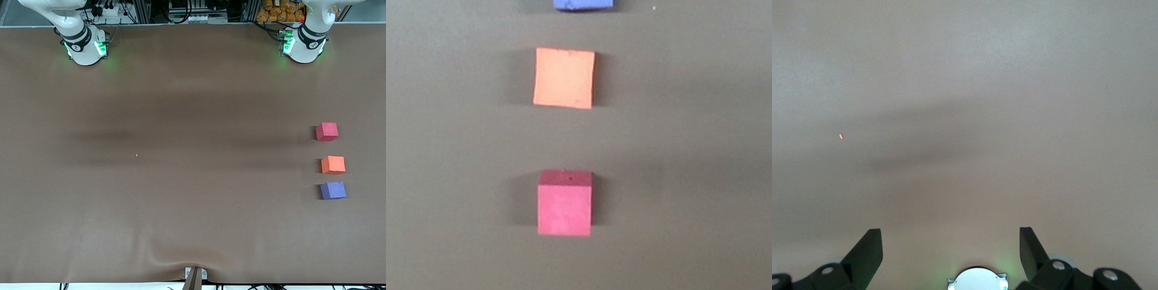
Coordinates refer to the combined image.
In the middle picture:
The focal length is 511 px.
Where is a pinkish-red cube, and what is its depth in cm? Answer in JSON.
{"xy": [565, 205], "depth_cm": 57.3}
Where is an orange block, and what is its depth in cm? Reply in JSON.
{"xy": [565, 76], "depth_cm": 54.0}
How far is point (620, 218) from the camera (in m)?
0.64
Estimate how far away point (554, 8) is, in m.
0.58
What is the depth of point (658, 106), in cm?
60.9
